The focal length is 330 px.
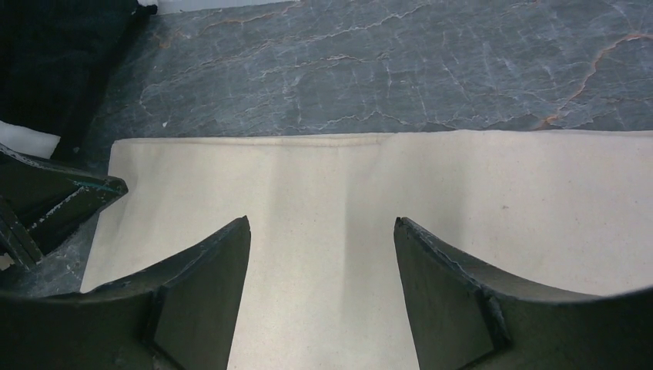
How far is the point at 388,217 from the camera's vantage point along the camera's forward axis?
9.22 inches

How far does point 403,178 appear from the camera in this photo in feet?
0.780

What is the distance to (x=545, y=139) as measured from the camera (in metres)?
0.216

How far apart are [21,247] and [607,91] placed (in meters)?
0.387

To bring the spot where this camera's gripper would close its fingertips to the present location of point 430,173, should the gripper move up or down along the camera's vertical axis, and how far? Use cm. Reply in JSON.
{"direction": "up", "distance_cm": 2.6}

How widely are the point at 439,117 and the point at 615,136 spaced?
0.352 ft

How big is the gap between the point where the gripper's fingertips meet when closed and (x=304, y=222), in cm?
9.9

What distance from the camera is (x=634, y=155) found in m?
0.203

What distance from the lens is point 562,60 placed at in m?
0.235

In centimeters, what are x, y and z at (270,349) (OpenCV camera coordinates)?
(-3.7, 11.3, 22.9)

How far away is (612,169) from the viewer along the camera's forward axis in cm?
20.4

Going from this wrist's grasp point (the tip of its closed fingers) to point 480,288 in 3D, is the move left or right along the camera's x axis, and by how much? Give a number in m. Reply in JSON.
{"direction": "right", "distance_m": 0.035}

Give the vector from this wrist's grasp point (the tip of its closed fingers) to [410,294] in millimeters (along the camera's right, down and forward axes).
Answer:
(33, 23, -29)

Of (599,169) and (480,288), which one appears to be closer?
(480,288)

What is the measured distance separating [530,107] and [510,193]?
0.065 meters

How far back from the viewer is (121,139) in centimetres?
30.7

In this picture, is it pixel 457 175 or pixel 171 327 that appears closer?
pixel 171 327

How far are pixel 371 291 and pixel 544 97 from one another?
181 millimetres

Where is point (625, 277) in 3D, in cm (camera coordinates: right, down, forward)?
(17.7, 5.4, 19.4)

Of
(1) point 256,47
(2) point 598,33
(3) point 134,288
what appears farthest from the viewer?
(1) point 256,47

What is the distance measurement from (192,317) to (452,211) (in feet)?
0.610

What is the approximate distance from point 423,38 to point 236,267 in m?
0.233

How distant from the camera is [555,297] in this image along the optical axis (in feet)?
0.200

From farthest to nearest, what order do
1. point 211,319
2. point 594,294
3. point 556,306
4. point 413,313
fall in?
point 594,294 → point 413,313 → point 211,319 → point 556,306

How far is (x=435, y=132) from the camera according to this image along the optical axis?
0.237 meters

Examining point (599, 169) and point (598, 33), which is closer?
point (599, 169)

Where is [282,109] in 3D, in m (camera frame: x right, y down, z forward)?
(-0.035, -0.064, 0.277)
